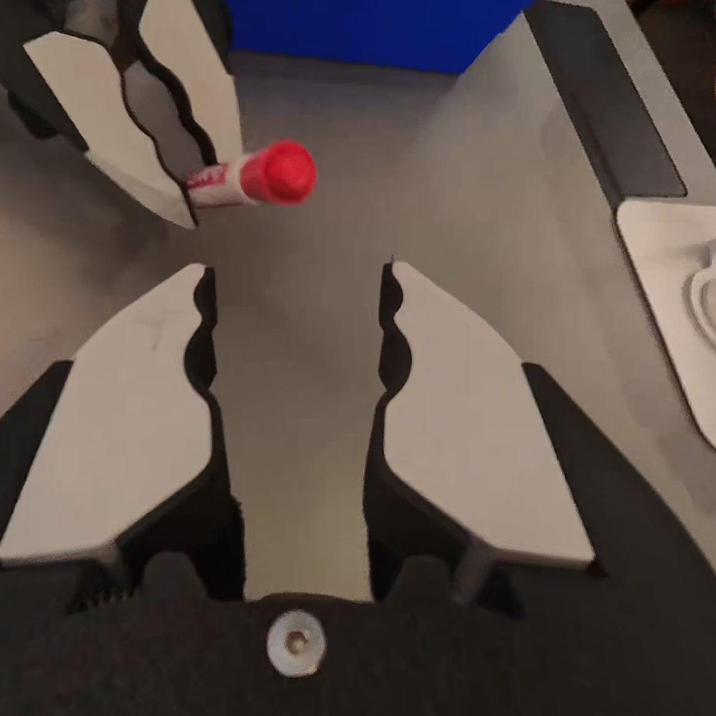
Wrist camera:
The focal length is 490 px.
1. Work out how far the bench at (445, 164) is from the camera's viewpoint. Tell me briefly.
Maybe 39.8 centimeters.
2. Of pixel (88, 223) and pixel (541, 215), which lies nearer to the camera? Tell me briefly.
The nearer one is pixel (88, 223).
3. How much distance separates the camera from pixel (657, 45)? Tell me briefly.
Roughly 202.6 centimeters from the viewpoint.
